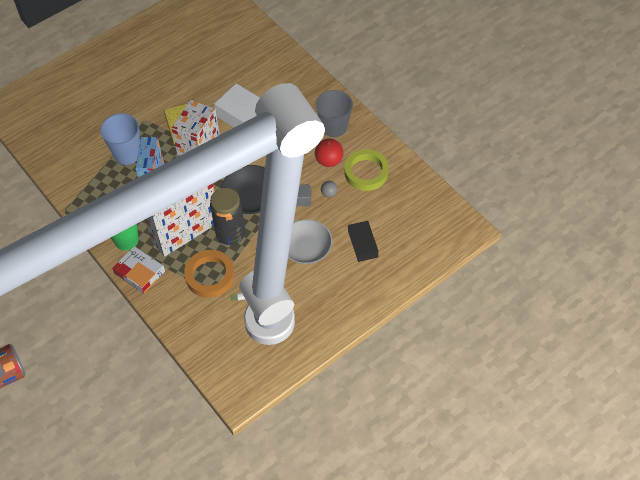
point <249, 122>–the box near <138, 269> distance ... 0.7 m
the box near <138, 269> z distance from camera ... 2.2 m
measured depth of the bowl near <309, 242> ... 2.3 m
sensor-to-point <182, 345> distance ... 2.1 m
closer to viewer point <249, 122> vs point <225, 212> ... Point <249, 122>
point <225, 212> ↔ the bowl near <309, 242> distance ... 0.2 m
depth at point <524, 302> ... 3.1 m
